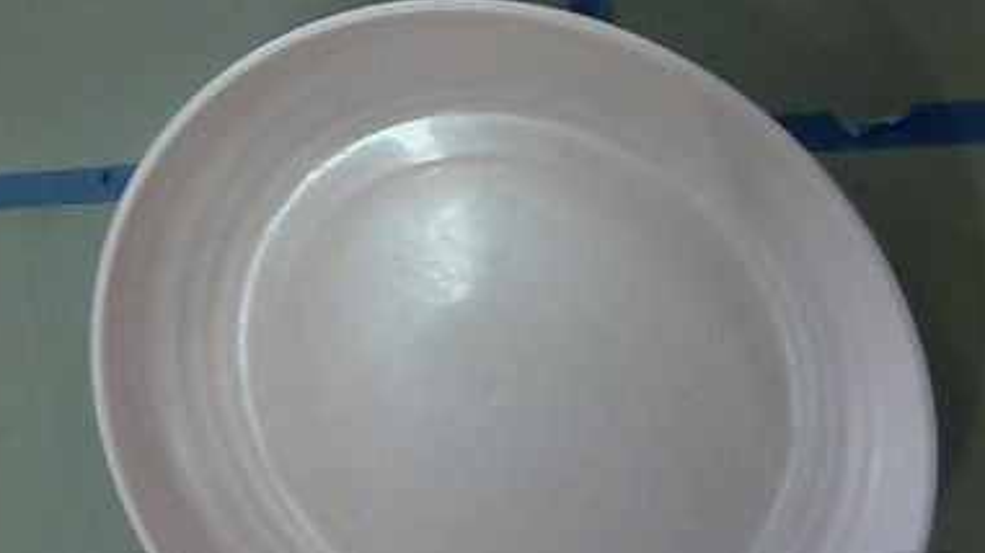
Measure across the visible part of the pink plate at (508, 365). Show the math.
Physical span ≈ 20.2 cm
Opposite edges: (96, 388), (926, 388)
Span in the image = 926 − 96 = 830 px
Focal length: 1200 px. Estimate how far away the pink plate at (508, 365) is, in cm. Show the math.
Distance = focal length × physical span ÷ span in the image = 1200 × 20.2 ÷ 830 = 29.2 cm
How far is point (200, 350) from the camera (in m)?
0.325
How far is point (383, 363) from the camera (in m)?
0.319
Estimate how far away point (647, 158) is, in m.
0.283
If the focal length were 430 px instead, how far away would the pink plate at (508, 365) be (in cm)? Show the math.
Distance = focal length × physical span ÷ span in the image = 430 × 20.2 ÷ 830 = 10.5 cm
